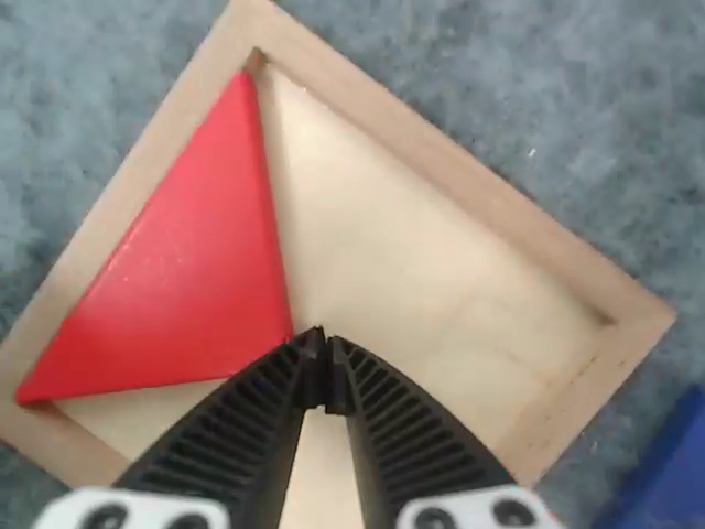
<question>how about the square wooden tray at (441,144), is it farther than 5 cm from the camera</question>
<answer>Yes</answer>
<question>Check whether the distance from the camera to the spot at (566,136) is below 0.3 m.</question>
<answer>Yes</answer>
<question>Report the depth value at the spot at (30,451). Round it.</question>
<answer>12 cm</answer>
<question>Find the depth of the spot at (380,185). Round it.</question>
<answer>12 cm</answer>
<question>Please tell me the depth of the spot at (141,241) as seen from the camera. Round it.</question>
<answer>12 cm</answer>
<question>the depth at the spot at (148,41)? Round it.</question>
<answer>12 cm</answer>
